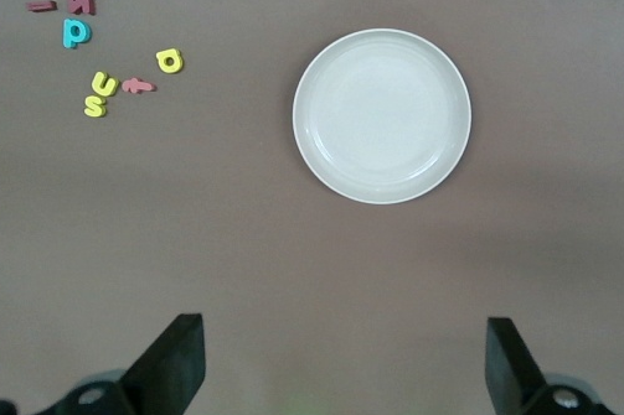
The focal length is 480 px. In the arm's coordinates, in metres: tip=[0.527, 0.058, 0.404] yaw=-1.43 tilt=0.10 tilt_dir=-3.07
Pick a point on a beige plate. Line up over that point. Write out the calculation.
Beige plate: at (382, 115)
Where the gripper would land: (371, 128)
Gap right in the picture: about 0.013 m
Gap up in the picture: about 0.015 m
Picture right, in the arm's axes = (cos(yaw), sin(yaw)) = (cos(-1.43), sin(-1.43)) = (0.140, -0.990)
Picture up, in the arm's axes = (-sin(yaw), cos(yaw)) = (0.990, 0.140)
Move = gap right * picture right + gap up * picture up = 0.013 * (0.140, -0.990) + 0.015 * (0.990, 0.140) = (0.017, -0.011) m
Target = tip + move = (0.527, 0.058) + (0.017, -0.011) = (0.544, 0.047) m
Length of the move = sqrt(0.017^2 + (-0.011)^2) = 0.02025 m
Already lined up (within 0.02 m)? 0.02025 >= 0.02, so no
